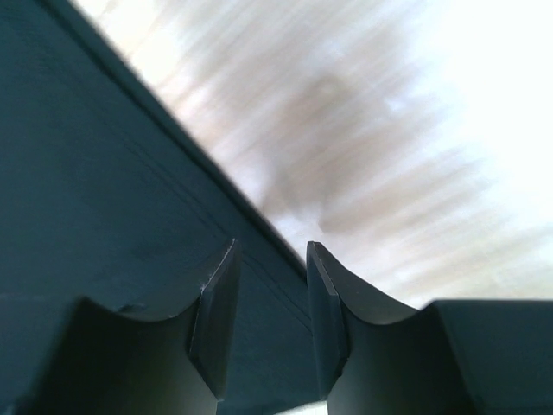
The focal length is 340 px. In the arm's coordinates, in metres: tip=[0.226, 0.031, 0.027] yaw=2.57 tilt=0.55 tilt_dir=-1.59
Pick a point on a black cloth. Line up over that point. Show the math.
Black cloth: pixel (114, 205)
Going straight down, the gripper lands at: (282, 231)
Error right in the picture ≈ -0.095 m
Error up in the picture ≈ 0.002 m
Picture right, in the arm's axes = (cos(yaw), sin(yaw)) = (cos(2.57), sin(2.57)) = (-0.841, 0.541)
Picture up, in the arm's axes = (-sin(yaw), cos(yaw)) = (-0.541, -0.841)
Move = error right · picture right + error up · picture up = -0.095 · (-0.841, 0.541) + 0.002 · (-0.541, -0.841) = (0.079, -0.053) m
Target = tip + move = (0.226, 0.031) + (0.079, -0.053) = (0.305, -0.022) m
Distance to move = √(0.079² + (-0.053)²) = 0.095 m
Lined up before the move (within 0.02 m)? 0.095 ≥ 0.02, so no
